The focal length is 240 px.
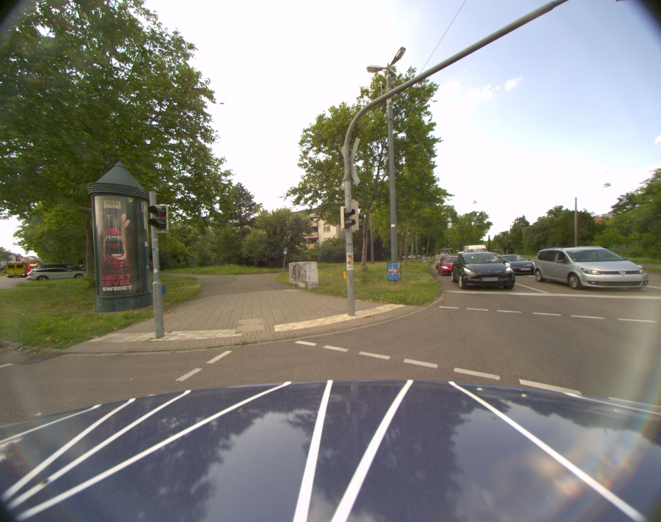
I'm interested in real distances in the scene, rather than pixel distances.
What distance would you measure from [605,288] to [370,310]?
8.13m

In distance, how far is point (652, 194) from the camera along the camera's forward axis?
23677mm

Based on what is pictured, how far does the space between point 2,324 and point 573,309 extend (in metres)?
16.3

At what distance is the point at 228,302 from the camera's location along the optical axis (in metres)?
10.1

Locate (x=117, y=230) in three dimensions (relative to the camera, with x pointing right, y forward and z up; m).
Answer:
(-7.29, 8.07, 1.03)

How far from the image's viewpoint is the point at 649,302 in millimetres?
6892

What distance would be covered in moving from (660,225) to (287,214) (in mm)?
37324

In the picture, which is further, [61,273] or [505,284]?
[61,273]

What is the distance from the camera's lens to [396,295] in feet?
29.9

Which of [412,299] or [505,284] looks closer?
[412,299]

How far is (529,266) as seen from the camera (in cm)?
1444

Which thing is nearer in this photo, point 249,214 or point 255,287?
point 255,287

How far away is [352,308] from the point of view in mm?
6307

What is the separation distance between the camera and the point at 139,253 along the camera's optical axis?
28.1 feet

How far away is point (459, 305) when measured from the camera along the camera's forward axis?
7.72 meters

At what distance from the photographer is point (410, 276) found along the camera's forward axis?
15574mm

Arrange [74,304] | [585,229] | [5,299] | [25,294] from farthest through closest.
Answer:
[585,229]
[25,294]
[5,299]
[74,304]

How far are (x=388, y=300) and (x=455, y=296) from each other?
10.5 feet

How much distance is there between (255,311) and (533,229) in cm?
7206

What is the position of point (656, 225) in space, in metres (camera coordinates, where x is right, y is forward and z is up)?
(29.96, 21.82, 3.32)

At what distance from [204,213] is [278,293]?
969 centimetres

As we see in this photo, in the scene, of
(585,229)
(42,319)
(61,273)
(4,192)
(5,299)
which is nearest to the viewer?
(42,319)

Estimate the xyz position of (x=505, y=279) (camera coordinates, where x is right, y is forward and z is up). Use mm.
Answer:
(6767, 9177, -732)
